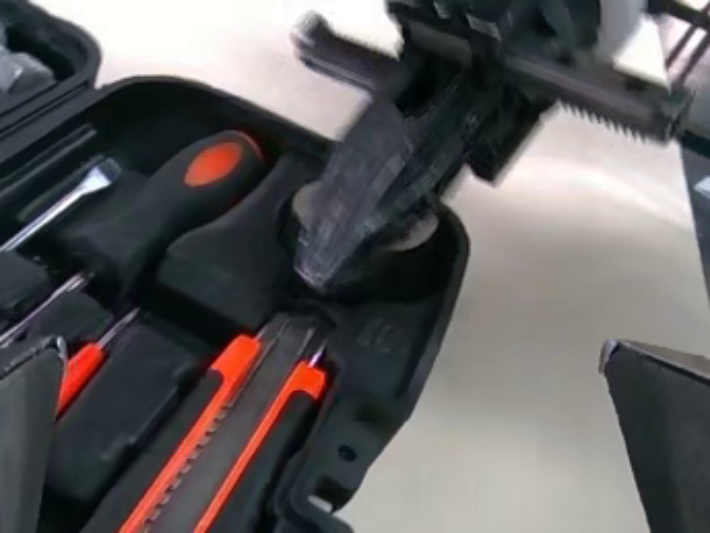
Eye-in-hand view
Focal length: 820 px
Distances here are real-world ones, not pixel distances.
(1) So how far is pixel (x=382, y=77) from pixel (x=376, y=317)? Reply in plain English.
Solution: Straight line: 68 mm.
(2) Judging from the image, how far is pixel (x=477, y=108) from pixel (x=498, y=170)? Reply in plain English.
Solution: It's about 28 mm.
(3) Less than 400 mm from the camera: is that where pixel (x=477, y=108) is? Answer yes or no.
Solution: yes
(4) What's the z-distance of pixel (x=376, y=317) from the camera? Reply in plain English.
Solution: Pixel (x=376, y=317) sits about 237 mm away.
(5) Give me the range from the camera to pixel (x=694, y=370). Reply in plain English.
Solution: About 88 mm.
(6) Could you work out the distance between pixel (x=436, y=230) and pixel (x=694, y=370)? Reply in plain English.
Solution: Roughly 178 mm in a straight line.
